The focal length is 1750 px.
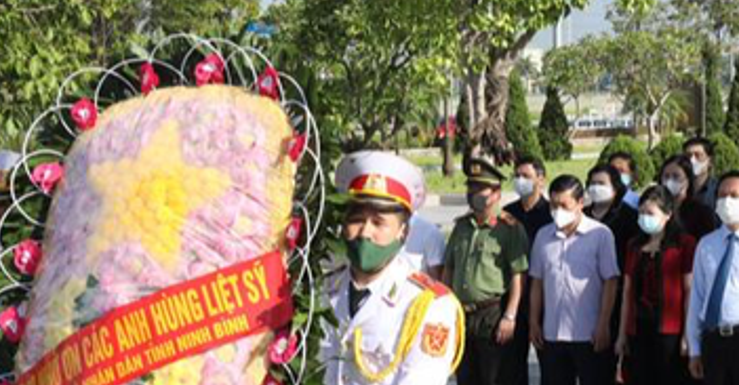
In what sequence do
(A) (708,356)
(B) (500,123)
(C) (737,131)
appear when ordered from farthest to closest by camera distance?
(C) (737,131) → (B) (500,123) → (A) (708,356)

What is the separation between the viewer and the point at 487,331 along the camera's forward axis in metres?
10.2

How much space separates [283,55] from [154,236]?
27.7 inches

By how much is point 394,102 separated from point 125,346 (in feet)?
77.8

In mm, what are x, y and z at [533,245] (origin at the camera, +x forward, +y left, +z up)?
(10380, -977, -313)

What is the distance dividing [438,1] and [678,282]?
18572 mm

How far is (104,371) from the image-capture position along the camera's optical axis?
442cm

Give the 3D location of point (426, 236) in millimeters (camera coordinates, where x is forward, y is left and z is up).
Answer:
(10285, -334, -260)

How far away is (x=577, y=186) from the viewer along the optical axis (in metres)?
10.1

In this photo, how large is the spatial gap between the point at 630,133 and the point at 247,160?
61516 mm

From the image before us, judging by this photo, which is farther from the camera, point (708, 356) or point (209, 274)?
point (708, 356)

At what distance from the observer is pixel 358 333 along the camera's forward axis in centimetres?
498

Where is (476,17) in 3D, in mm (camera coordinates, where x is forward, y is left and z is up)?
(27323, -1677, 2728)

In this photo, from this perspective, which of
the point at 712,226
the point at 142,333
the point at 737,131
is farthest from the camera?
the point at 737,131

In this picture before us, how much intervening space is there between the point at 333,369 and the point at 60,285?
2.84 ft

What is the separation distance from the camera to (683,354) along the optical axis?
9.61m

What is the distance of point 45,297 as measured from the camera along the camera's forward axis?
4572mm

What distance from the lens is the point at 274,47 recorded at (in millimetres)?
4902

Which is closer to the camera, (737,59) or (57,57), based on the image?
(57,57)

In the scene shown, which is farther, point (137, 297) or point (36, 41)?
point (36, 41)

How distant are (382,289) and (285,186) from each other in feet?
1.72

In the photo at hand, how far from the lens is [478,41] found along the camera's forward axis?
1169 inches

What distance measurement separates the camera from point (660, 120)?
62136 millimetres
